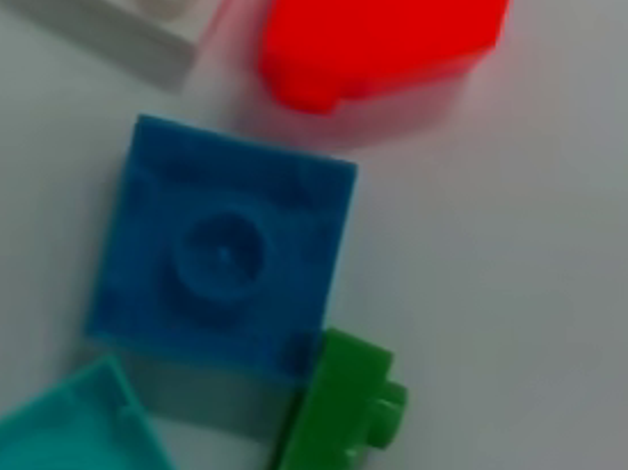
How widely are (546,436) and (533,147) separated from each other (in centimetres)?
4.1

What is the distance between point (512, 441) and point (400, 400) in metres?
0.020

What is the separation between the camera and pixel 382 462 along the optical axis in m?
0.197

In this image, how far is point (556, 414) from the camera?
20.1 centimetres

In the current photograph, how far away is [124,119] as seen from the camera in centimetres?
19.9

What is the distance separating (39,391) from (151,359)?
0.016 meters

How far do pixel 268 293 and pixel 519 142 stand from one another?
0.045m

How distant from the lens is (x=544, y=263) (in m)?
0.203

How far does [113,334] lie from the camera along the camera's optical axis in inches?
7.33

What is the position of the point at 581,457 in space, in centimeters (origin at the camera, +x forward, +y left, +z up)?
(20.0, -3.7, -3.1)

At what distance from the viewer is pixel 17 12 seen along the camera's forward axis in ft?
0.655

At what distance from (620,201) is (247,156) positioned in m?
0.055

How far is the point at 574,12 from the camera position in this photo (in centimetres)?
20.8

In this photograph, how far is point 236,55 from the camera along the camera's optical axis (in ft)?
0.662

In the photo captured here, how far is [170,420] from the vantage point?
19.5cm

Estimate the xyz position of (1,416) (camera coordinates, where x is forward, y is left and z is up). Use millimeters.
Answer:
(193, 44, -25)

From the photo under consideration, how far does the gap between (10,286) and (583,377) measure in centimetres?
8.2

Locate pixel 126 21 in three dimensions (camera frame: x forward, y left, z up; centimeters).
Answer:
(19.6, 2.7, 3.1)
